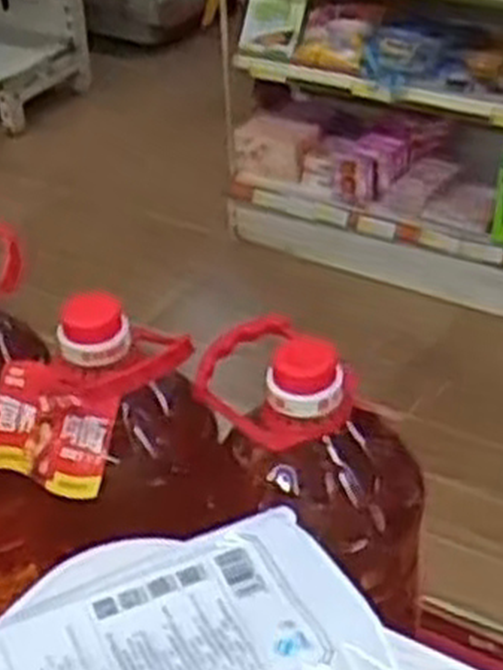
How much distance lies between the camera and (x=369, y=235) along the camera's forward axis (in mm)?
2702

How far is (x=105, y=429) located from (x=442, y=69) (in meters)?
1.923

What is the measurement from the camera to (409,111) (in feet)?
8.409

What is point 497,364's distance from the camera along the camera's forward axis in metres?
2.428

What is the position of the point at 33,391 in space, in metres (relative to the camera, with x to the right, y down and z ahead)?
(-0.152, 0.040, 0.770)

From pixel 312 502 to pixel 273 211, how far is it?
81.64 inches

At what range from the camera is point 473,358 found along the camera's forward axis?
8.006 feet

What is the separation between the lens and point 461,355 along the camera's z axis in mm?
2438

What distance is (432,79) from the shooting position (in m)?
2.495

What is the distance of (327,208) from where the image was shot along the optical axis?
2.676m

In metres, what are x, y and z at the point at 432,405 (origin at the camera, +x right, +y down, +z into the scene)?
(0.372, 0.146, 2.265)

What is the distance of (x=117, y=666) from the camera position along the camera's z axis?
0.521 m

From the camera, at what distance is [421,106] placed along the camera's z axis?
100.04 inches

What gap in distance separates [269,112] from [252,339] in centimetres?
195.1

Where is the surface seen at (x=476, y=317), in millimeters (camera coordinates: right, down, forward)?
(549, -42, 2685)

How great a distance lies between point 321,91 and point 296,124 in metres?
0.113
